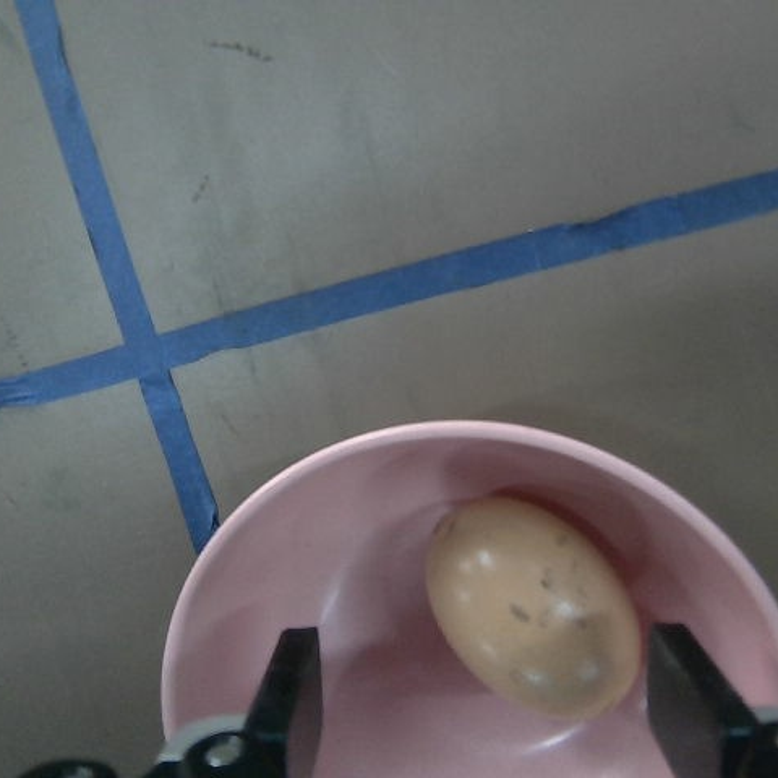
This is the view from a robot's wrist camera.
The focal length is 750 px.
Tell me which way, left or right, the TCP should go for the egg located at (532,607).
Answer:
Right.
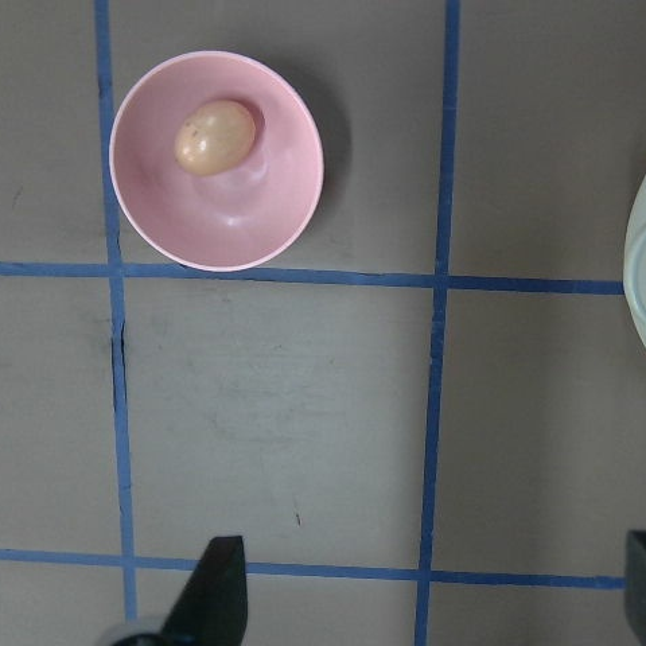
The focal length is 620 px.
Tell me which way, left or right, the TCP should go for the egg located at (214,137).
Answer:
Left.
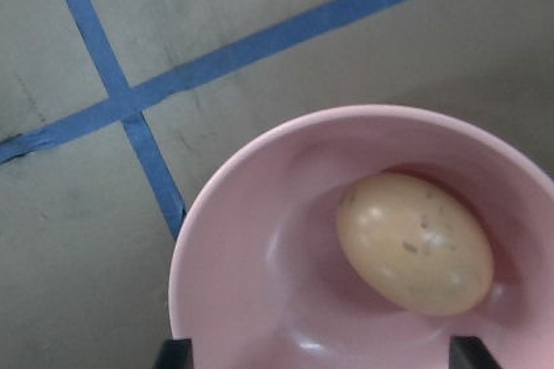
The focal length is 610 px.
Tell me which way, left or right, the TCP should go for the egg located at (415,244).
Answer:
Right.
